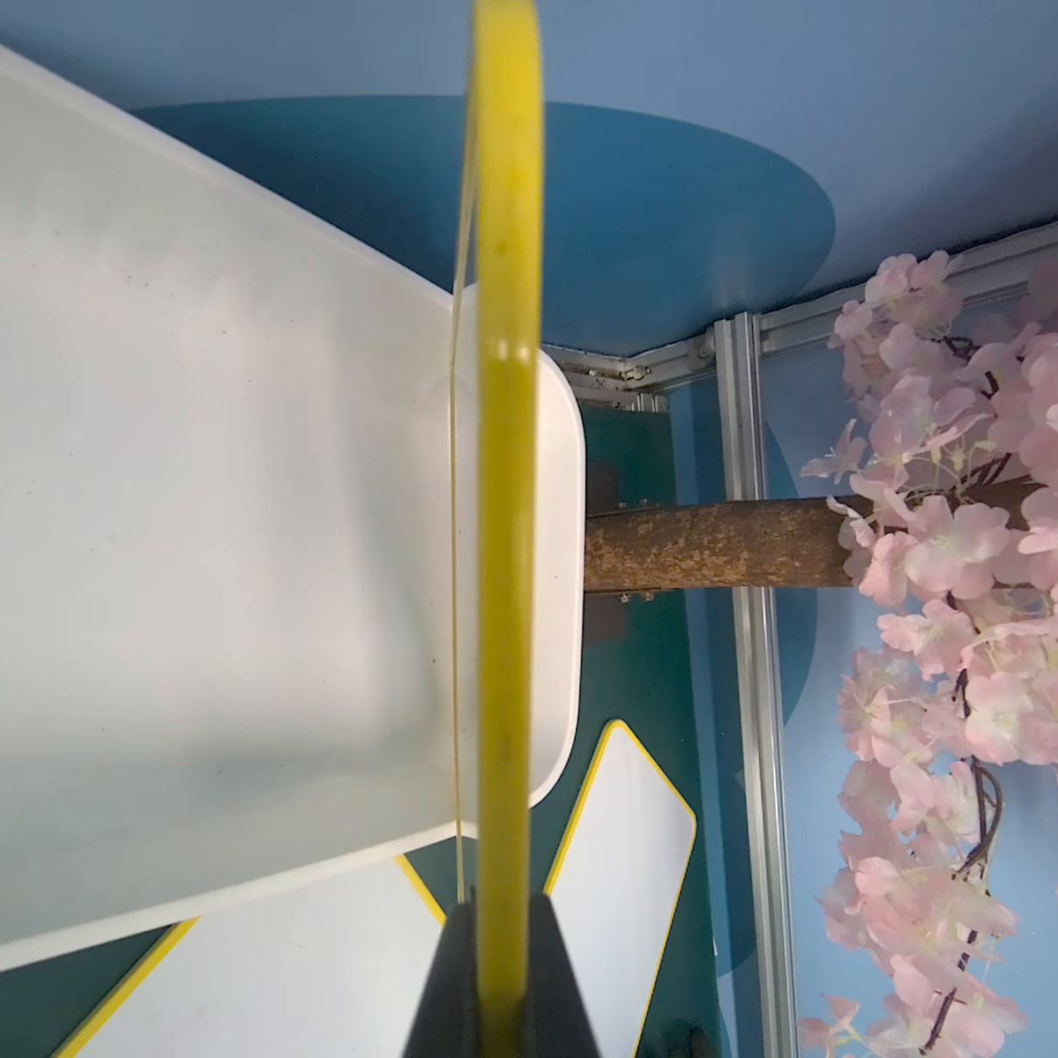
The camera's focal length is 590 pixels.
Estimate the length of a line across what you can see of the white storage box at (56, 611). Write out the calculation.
Physical span ≈ 25.9 cm
Edge pixels: (56, 78), (56, 954)
Apparent span = 954 - 78 = 876 px
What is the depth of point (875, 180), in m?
0.339
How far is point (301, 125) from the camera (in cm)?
24.1
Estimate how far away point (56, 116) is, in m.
0.197
